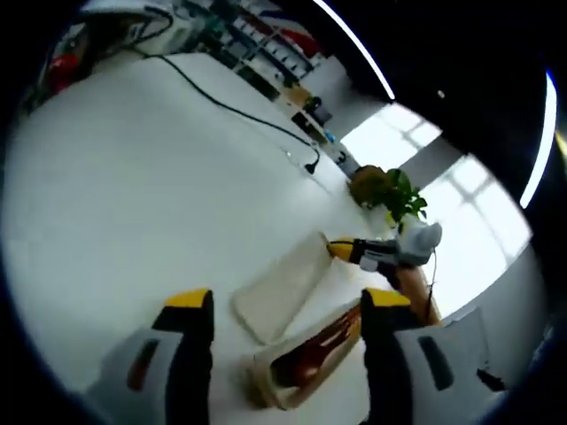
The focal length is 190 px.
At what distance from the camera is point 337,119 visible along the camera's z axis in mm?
4337

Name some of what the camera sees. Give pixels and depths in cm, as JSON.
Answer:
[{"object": "cutlery case", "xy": [301, 363], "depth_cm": 12.9}]

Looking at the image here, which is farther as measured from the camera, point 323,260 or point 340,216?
point 340,216

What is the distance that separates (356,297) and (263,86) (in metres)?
3.460

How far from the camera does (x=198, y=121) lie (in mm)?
241

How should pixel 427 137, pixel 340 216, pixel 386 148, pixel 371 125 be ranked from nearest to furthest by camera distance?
pixel 340 216, pixel 427 137, pixel 386 148, pixel 371 125

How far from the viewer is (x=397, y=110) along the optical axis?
3149 mm

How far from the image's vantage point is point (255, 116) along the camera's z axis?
490 millimetres

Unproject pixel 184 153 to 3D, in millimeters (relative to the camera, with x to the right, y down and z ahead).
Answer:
(-121, -66, 184)

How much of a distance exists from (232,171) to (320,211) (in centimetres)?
23.9

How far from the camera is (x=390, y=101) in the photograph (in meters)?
3.356

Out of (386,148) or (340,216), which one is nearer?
(340,216)

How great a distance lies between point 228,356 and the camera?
9.8 cm

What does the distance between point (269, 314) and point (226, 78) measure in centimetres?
73.1

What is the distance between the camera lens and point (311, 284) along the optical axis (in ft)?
0.757

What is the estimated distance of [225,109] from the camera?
0.351 meters

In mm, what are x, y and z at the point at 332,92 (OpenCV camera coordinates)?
(1168, -3142, 4141)

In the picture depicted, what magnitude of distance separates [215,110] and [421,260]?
0.475 metres
